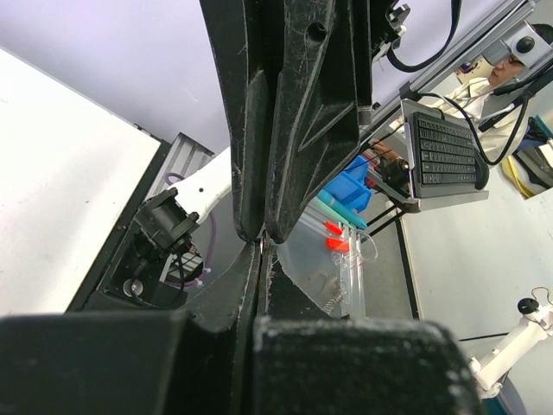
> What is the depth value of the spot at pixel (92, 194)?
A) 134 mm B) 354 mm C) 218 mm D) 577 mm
D
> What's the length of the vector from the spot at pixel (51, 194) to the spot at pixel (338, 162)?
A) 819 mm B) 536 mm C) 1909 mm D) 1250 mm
B
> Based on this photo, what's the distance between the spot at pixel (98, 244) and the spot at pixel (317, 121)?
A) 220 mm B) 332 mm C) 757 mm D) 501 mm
D
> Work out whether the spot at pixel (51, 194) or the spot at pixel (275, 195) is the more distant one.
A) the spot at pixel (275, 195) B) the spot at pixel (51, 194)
B
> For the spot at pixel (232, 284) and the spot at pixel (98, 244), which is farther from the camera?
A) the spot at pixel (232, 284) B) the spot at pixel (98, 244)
B
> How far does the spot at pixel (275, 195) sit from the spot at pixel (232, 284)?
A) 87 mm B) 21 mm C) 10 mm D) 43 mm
D
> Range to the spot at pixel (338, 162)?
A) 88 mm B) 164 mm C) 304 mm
B
